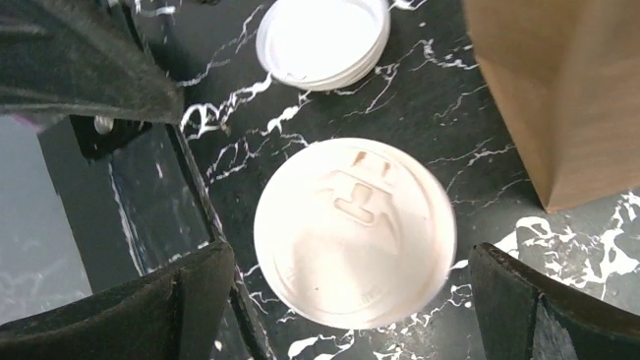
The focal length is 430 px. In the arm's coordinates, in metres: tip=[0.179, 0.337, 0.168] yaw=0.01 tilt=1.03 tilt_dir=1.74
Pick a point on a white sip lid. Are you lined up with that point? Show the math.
White sip lid: pixel (356, 227)
Going straight down, the gripper lands at: (371, 251)
Offset right in the image ~ -0.007 m
Offset up in the image ~ 0.010 m
Image right, in the arm's axes = (cos(yaw), sin(yaw)) = (cos(0.01), sin(0.01)) = (1.000, 0.010)
Image up, in the arm's axes = (-sin(yaw), cos(yaw)) = (-0.010, 1.000)
Move = offset right * image right + offset up * image up = -0.007 * (1.000, 0.010) + 0.010 * (-0.010, 1.000) = (-0.007, 0.010) m
Goal = tip + move = (0.179, 0.337) + (-0.007, 0.010) = (0.172, 0.347) m
Distance to move = sqrt((-0.007)**2 + 0.010**2) = 0.012 m
Lined up (within 0.02 m)? 0.012 < 0.02, so yes
